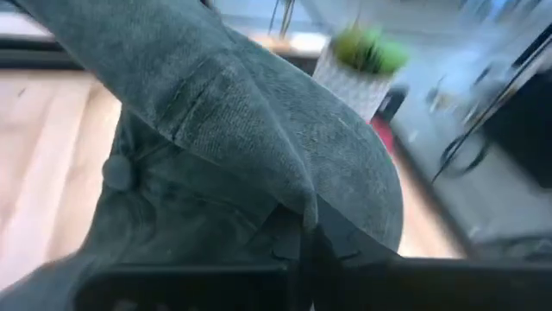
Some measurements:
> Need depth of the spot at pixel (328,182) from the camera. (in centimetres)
11.3 cm
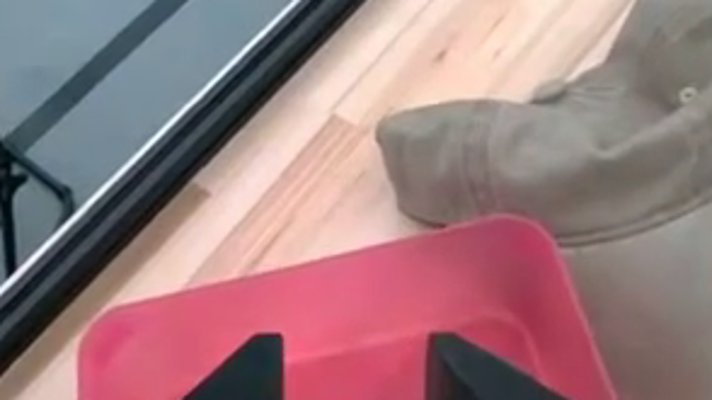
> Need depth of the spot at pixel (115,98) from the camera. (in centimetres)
178.2 cm
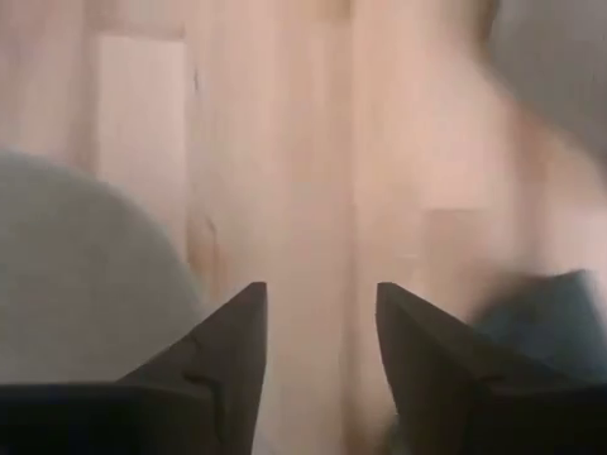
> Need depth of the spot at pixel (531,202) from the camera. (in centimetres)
27.0 cm
